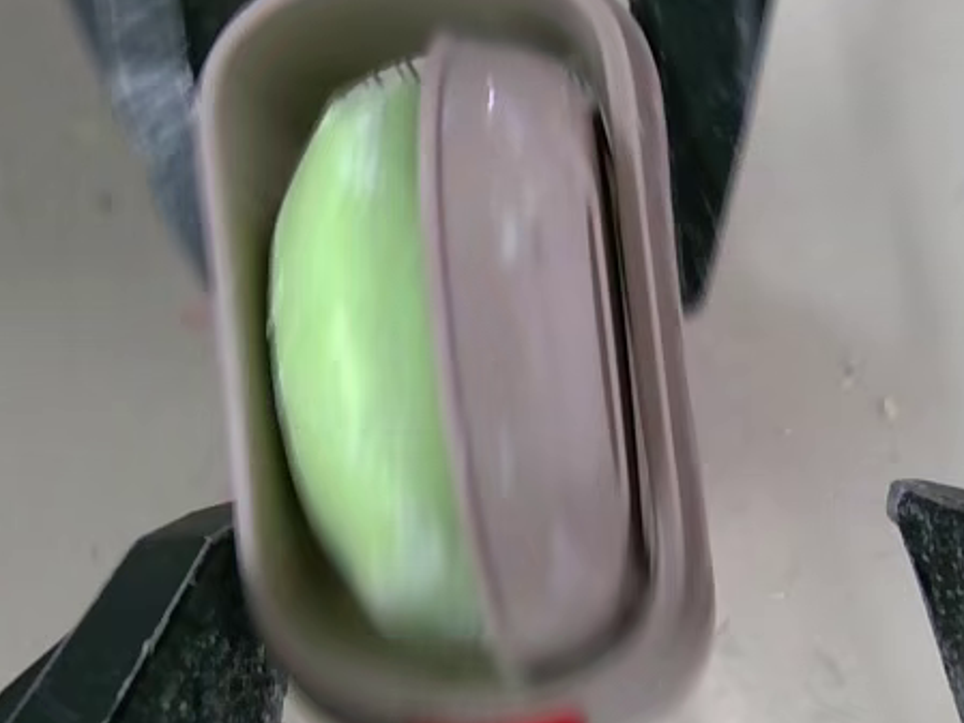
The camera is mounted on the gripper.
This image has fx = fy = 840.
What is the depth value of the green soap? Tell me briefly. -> I'd estimate 64 mm.
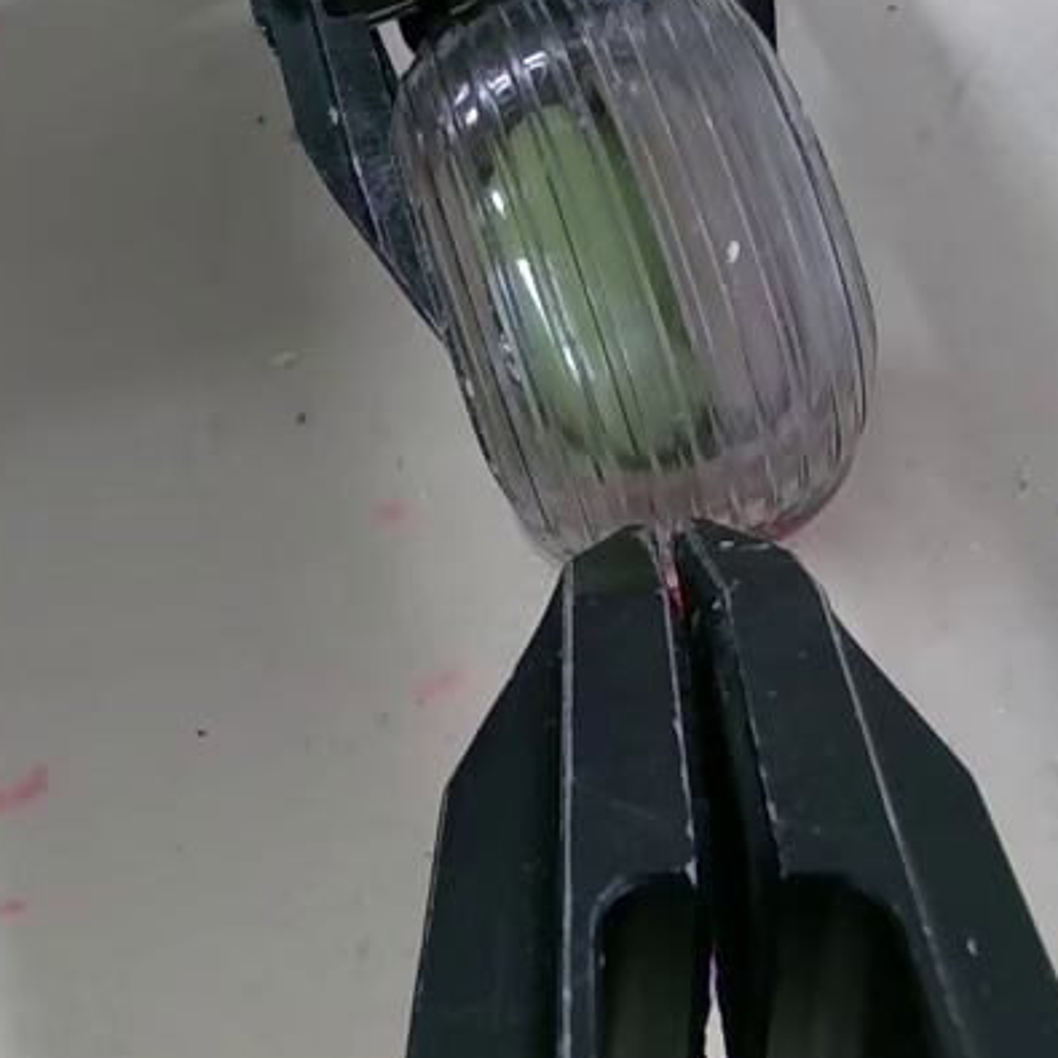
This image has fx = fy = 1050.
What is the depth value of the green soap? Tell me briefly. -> I'd estimate 124 mm.
